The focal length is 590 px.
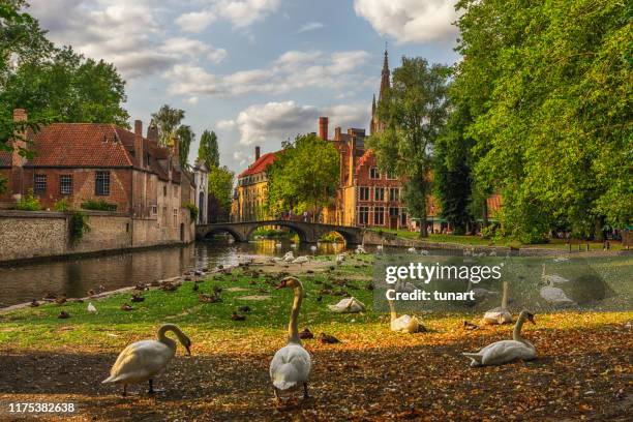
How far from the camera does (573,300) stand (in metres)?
17.8

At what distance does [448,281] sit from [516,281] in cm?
308

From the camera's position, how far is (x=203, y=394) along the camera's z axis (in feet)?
29.0

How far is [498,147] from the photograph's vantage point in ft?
77.5

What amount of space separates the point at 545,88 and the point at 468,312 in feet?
29.5

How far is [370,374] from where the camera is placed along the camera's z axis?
939 centimetres

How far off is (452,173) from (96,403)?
2425 inches

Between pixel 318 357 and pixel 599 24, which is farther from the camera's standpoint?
pixel 599 24

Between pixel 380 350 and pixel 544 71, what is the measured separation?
1245cm

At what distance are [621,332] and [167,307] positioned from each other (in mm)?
12467

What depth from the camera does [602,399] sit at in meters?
7.00

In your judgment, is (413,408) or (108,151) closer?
(413,408)

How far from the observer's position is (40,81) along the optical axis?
57688mm

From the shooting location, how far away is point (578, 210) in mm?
22859

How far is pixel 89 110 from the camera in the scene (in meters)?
68.9

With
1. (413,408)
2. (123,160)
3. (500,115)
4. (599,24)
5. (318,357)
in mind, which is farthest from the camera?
(123,160)

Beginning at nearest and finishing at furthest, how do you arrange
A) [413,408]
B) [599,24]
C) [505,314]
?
[413,408]
[505,314]
[599,24]

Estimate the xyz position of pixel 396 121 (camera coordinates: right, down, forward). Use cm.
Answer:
(825, -921, 6081)

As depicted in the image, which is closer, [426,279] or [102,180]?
[426,279]

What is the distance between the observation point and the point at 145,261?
4619 centimetres

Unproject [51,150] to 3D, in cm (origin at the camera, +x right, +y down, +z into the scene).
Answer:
(-2639, -602, 5878)

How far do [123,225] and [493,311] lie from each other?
48645 millimetres

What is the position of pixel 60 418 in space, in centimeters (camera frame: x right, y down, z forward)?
(-340, 276, 786)
